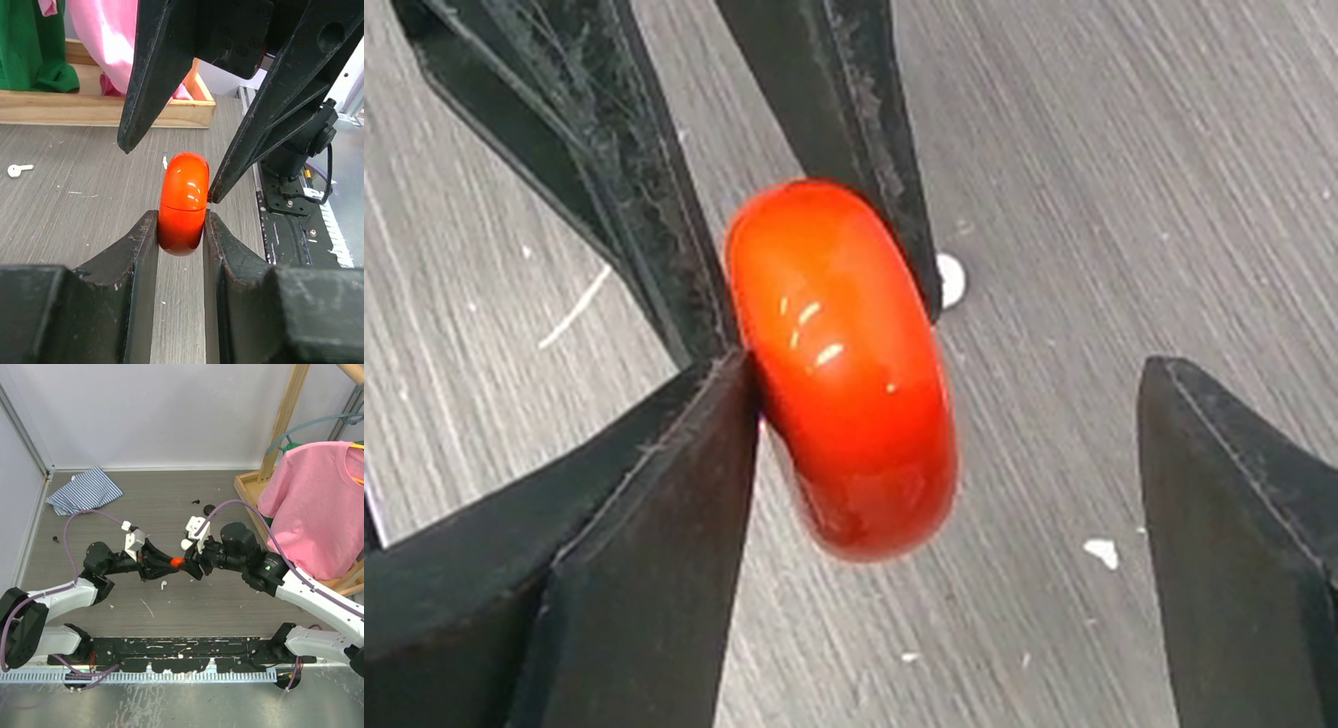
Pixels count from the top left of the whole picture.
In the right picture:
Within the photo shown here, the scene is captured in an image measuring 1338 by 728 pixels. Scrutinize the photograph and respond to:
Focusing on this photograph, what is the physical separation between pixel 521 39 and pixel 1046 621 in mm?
257

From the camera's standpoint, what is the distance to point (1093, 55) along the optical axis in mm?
382

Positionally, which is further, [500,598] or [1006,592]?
[1006,592]

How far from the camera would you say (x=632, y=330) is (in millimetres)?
380

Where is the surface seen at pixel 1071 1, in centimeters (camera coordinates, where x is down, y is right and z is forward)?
(-11.8, 7.2, 38.6)

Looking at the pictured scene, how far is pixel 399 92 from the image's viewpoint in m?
0.403

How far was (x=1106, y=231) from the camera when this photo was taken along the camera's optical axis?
372mm

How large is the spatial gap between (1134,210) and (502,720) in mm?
323

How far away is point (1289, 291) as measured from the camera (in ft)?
1.191

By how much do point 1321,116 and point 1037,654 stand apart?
18.7 centimetres

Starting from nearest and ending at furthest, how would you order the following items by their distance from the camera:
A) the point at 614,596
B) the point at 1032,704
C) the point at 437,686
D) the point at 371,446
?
the point at 437,686, the point at 614,596, the point at 1032,704, the point at 371,446

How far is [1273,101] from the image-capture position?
37.4cm

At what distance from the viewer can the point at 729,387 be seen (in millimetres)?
140

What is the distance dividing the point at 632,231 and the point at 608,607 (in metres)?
0.069

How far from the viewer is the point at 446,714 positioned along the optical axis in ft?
0.222

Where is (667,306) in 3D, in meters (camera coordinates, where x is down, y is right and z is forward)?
(-0.008, -0.023, 0.161)

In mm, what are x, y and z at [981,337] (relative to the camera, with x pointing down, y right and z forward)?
(-8, 40, 370)

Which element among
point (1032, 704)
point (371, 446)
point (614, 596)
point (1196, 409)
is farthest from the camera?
point (371, 446)

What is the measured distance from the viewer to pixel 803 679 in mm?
358

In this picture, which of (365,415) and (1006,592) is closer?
(1006,592)

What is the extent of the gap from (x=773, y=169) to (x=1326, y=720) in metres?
0.328

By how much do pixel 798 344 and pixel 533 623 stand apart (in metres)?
0.066

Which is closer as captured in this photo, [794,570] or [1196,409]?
[1196,409]
